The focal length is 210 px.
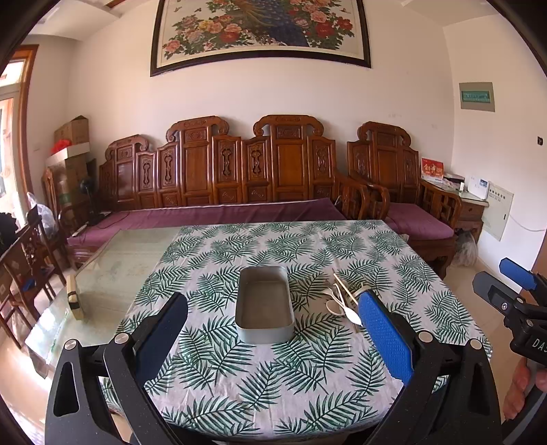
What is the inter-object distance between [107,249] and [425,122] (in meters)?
2.48

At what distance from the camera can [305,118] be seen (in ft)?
4.65

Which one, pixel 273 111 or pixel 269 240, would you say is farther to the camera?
pixel 273 111

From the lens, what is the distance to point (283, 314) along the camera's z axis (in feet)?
1.52

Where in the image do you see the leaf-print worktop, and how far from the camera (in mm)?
(308, 388), 289 mm

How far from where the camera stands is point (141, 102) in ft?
4.34

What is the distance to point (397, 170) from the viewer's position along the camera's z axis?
1.50m

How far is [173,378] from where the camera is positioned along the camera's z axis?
290 mm

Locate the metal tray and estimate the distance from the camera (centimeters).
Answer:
[265, 304], 49.5 centimeters

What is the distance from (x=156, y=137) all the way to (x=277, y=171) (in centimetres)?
104.7

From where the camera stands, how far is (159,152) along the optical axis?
4.806ft

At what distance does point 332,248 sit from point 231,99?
1327mm

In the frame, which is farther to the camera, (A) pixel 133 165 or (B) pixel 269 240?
(A) pixel 133 165

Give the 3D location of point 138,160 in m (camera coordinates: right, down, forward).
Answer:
(-1.135, -0.538, 1.467)

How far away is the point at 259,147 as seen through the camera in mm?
1482

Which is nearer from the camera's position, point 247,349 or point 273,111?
point 247,349

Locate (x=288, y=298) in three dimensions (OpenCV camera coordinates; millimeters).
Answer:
(38, 189, 505)

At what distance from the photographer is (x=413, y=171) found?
1.50 m

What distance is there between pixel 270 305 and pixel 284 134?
4.248ft
